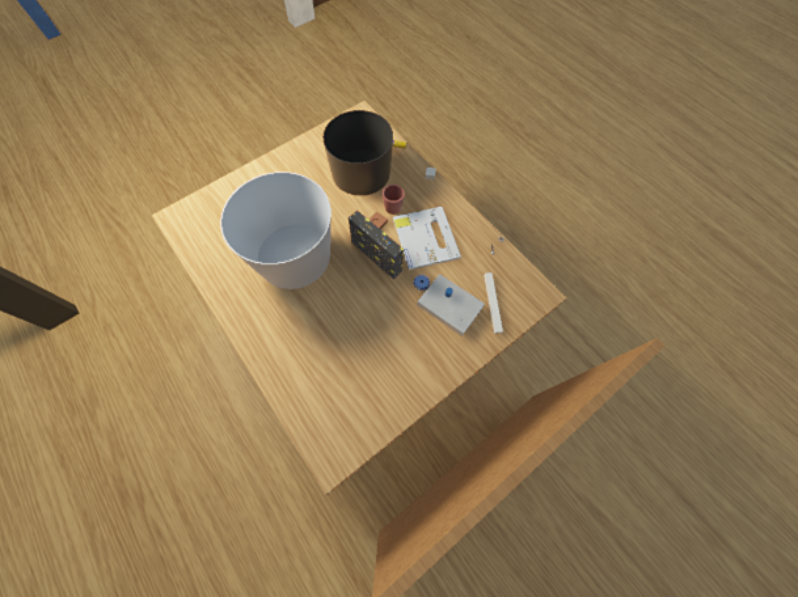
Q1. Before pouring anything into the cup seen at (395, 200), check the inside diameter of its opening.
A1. Roughly 4.9 centimeters

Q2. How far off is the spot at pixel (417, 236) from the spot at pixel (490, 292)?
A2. Roughly 23.3 centimeters

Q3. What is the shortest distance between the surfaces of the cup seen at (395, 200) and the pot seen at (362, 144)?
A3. Roughly 3.7 centimeters

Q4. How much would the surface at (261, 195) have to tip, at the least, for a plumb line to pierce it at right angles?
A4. Roughly 83 deg

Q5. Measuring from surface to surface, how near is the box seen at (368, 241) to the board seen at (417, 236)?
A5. Roughly 1.8 centimeters

